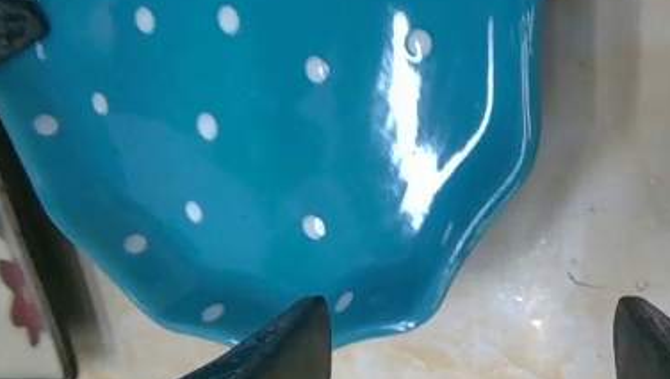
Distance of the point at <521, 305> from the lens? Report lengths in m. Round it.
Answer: Looks like 0.20 m.
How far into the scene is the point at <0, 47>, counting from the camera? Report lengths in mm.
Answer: Looks like 267 mm.
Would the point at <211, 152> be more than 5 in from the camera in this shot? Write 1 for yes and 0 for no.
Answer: 1
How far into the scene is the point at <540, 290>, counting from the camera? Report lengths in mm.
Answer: It's about 197 mm away.
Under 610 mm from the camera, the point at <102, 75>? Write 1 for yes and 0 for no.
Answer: 1
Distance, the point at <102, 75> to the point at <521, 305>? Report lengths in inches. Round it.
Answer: I'd say 6 in.
